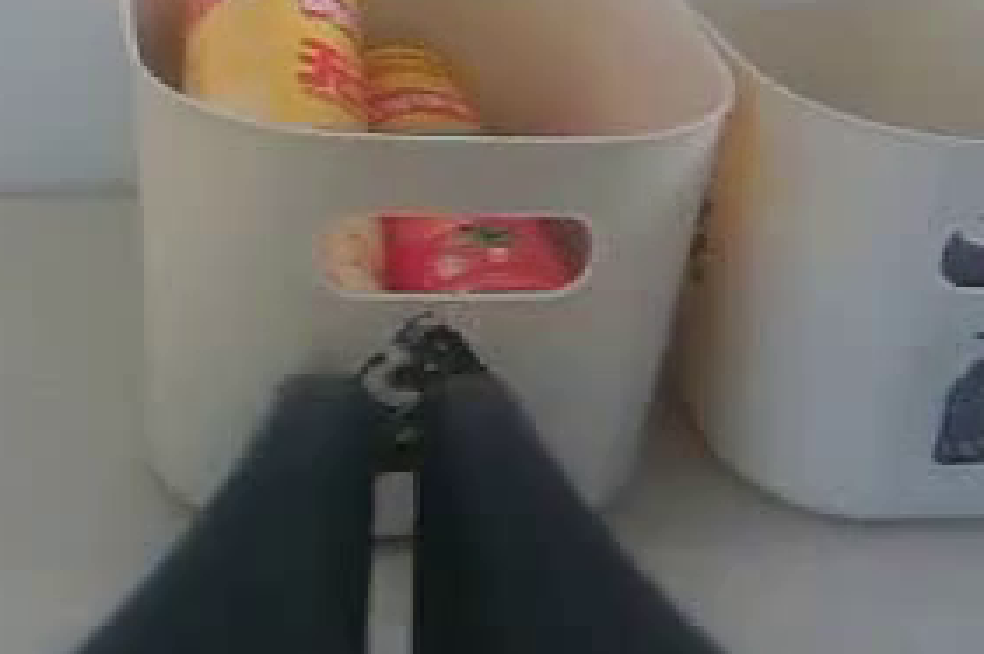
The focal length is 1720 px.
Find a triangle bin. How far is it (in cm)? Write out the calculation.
Location: (418, 162)
Opposite edges: (139, 183), (707, 179)
Apparent span = √((707 - 139)² + (183 - 179)²) = 568 px
True span ≈ 16.4 cm
Depth = focal length · true span / apparent span = 1720 · 16.4 / 568 = 49.7 cm
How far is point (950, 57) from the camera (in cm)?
72.8
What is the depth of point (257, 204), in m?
0.467
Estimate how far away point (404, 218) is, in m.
0.521
